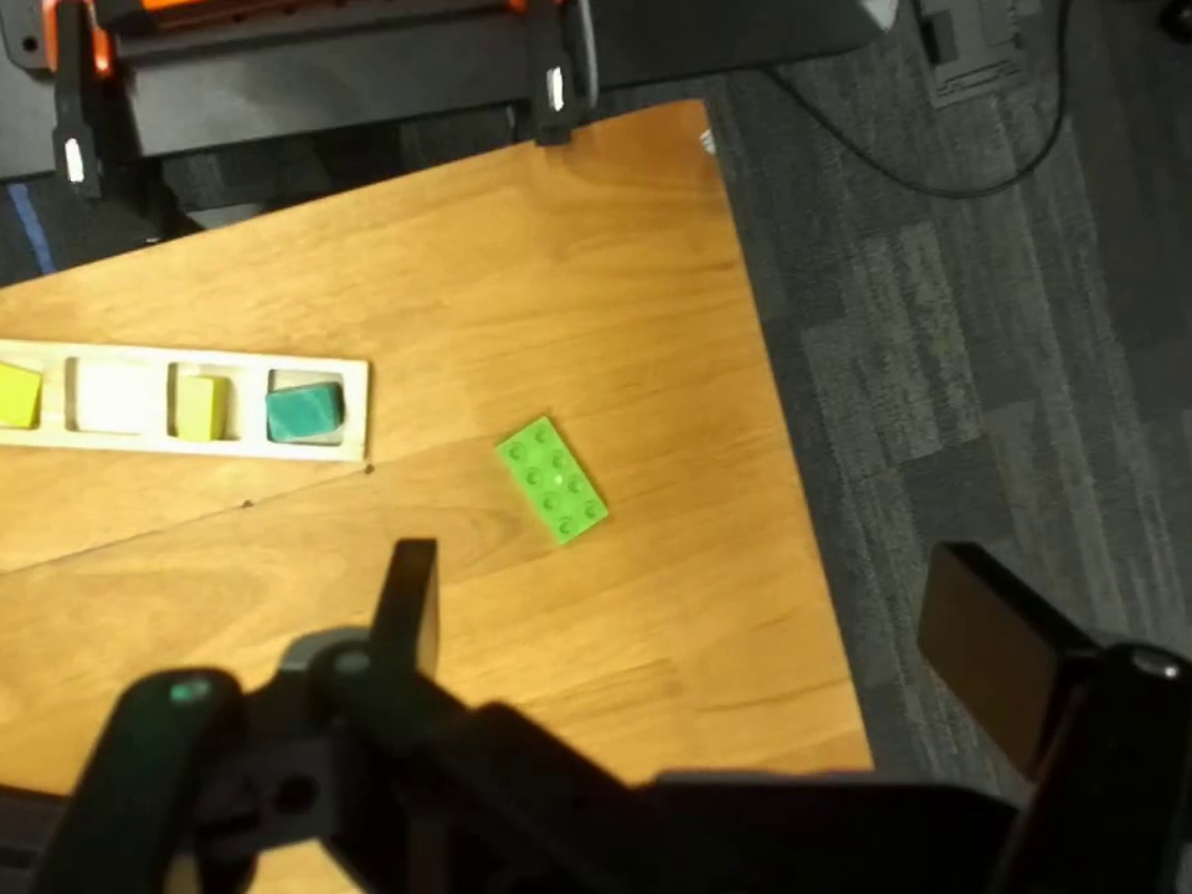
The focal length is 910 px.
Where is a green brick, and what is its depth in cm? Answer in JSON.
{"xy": [554, 481], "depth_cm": 48.2}
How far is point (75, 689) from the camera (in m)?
0.493
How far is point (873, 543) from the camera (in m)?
1.441
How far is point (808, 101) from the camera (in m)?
1.363
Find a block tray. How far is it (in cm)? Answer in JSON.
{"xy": [243, 448], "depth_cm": 47.5}
